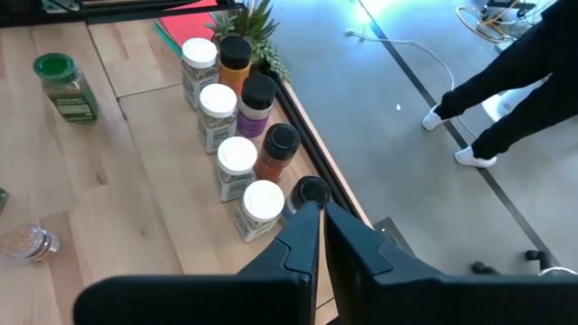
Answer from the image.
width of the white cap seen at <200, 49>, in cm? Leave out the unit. 4.4
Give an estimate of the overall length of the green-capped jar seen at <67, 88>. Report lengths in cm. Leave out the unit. 10.9
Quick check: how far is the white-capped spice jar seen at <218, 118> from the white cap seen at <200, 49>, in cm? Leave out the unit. 10.4
